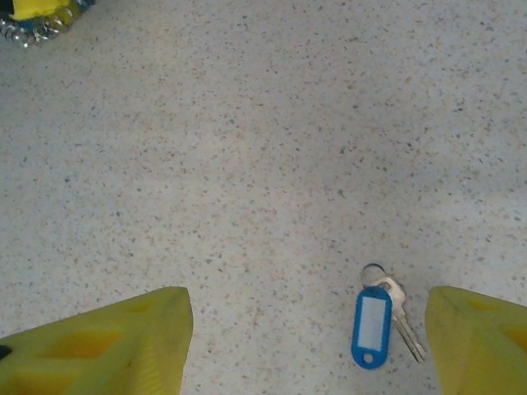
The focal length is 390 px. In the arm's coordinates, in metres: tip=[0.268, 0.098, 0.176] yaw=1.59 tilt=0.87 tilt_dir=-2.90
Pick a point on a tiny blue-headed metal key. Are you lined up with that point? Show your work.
Tiny blue-headed metal key: pixel (373, 309)
Where the gripper would land if lowered vertically: (375, 312)
Offset right in the image ≈ -0.001 m
Offset up in the image ≈ 0.002 m
Image right, in the arm's axes = (cos(yaw), sin(yaw)) = (cos(1.59), sin(1.59)) = (-0.019, 1.000)
Image up, in the arm's axes = (-sin(yaw), cos(yaw)) = (-1.000, -0.019)
Move = offset right · image right + offset up · image up = -0.001 · (-0.019, 1.000) + 0.002 · (-1.000, -0.019) = (-0.002, -0.001) m
New position = tip + move = (0.268, 0.098) + (-0.002, -0.001) = (0.266, 0.097) m
Distance to move = √((-0.002)² + (-0.001)²) = 0.002 m
Lined up (within 0.02 m)? 0.002 < 0.02, so yes
